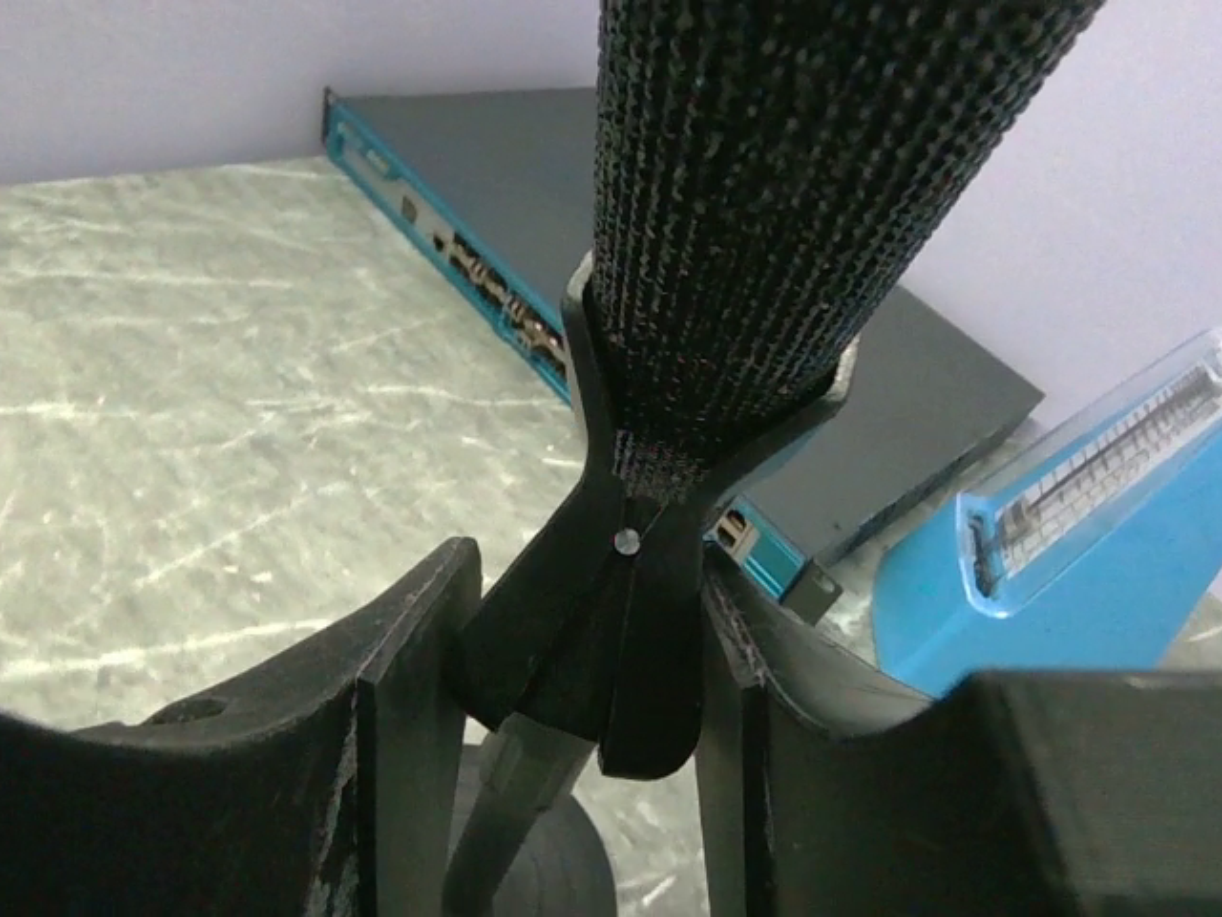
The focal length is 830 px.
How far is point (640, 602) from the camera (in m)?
0.116
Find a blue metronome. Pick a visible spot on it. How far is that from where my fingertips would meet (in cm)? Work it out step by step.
Where the fingertips would meet: pixel (584, 559), depth ≈ 14.9 cm
Blue metronome: pixel (1054, 574), depth ≈ 34.8 cm
Forward = object depth − fingertip depth = 34.8 − 14.9 = 19.9 cm
Right of the fingertips ≈ 19.1 cm
Down from the fingertips ≈ 3.2 cm
Total distance = √(forward² + right² + down²) = √(19.9² + 19.1² + 3.2²) = 27.8 cm
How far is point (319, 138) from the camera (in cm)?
59.8
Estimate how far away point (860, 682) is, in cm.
8.2
